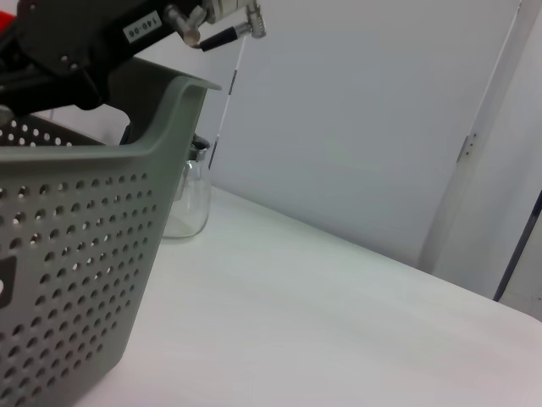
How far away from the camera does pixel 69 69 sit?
29.1cm

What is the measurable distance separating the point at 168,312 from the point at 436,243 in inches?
21.35

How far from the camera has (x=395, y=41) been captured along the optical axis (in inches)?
31.83

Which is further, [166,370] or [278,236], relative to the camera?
[278,236]

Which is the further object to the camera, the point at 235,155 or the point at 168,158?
the point at 235,155

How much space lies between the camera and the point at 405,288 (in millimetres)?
682

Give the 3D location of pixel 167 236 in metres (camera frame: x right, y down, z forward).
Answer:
(-0.113, 0.035, 0.592)

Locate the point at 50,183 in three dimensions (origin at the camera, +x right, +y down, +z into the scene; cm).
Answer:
(-8.2, -0.9, 19.8)

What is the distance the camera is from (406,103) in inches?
32.04

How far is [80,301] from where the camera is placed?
0.252 meters

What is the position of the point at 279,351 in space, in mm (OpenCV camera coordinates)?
(11, 117, 419)

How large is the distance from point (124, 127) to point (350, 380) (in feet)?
1.475

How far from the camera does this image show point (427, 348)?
0.516 meters

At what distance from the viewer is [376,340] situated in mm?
498

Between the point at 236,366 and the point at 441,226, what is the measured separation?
550mm

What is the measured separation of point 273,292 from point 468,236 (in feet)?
1.509

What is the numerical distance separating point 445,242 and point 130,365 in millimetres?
619

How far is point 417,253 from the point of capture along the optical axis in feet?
2.740

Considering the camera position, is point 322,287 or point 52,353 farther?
point 322,287

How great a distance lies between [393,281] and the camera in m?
0.695

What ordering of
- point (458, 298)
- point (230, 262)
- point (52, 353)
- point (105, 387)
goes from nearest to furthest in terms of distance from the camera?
point (52, 353), point (105, 387), point (230, 262), point (458, 298)

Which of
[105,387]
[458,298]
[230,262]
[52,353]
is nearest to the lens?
[52,353]

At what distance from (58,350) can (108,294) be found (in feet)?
0.122
